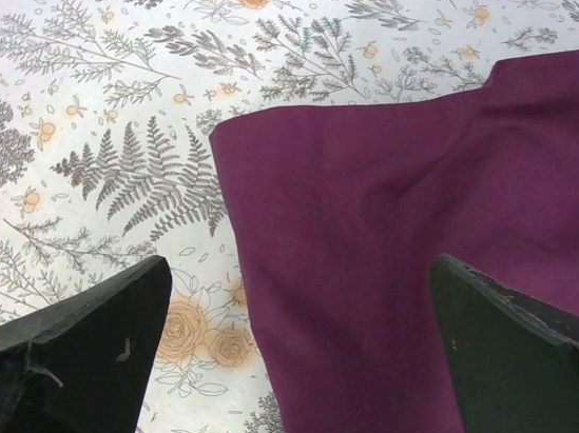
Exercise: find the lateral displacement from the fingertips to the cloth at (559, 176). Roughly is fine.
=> Estimate: 17cm to the right.
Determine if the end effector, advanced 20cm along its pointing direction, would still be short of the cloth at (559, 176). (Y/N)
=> N
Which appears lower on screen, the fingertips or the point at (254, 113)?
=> In the image, the fingertips appear lower than the point at (254, 113).
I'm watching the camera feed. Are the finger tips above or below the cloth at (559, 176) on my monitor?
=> In the picture, the finger tips are below the cloth at (559, 176).
